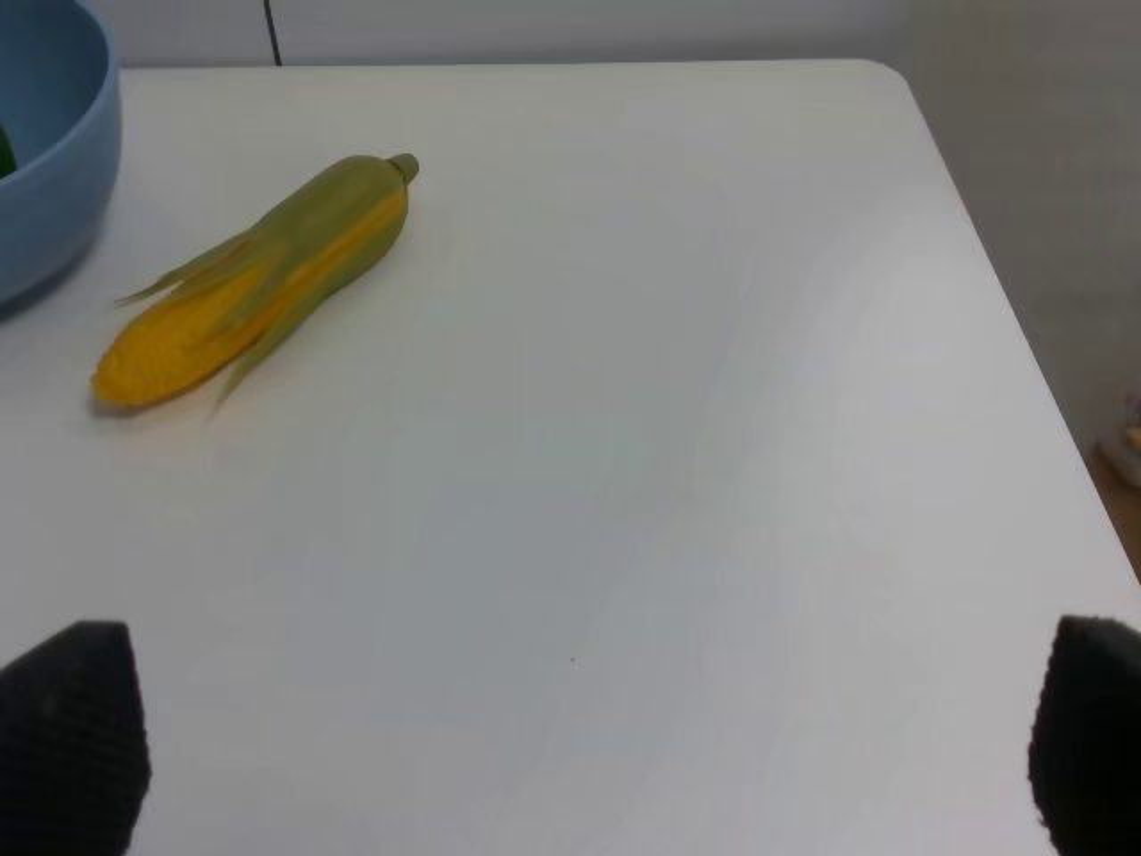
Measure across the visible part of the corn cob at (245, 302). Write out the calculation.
Actual size ≈ 17.2 cm
Opposite edges: (96, 398), (408, 199)
Size in pixels = sqrt((408 - 96)^2 + (398 - 199)^2) = 370 px
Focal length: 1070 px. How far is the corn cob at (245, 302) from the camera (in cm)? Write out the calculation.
Depth = focal length * actual size / size in pixels = 1070 * 17.2 / 370 = 49.7 cm
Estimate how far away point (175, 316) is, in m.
0.46
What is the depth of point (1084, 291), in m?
0.76
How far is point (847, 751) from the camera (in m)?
0.37
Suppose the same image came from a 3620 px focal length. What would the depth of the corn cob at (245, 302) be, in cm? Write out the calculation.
Depth = focal length * actual size / size in pixels = 3620 * 17.2 / 370 = 168.3 cm
